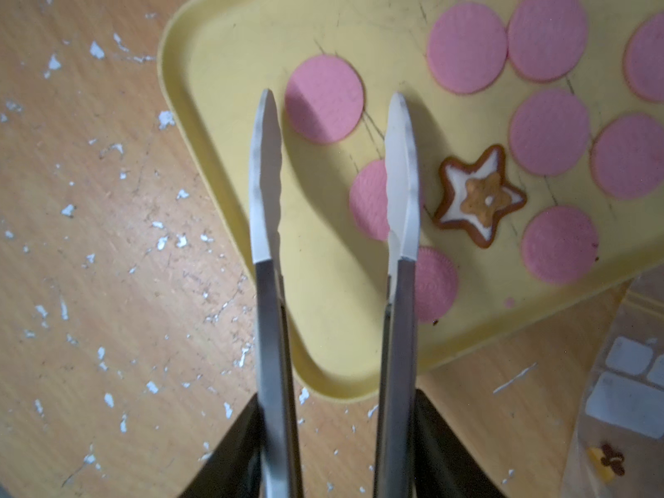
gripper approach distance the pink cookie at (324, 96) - 4.3 inches
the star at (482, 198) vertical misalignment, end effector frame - 1.7 inches up
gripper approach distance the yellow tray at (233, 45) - 4.7 inches
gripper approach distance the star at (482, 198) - 3.1 inches
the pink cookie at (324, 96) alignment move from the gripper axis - 0.2 inches left, 3.5 inches up
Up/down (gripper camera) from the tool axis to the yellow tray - up
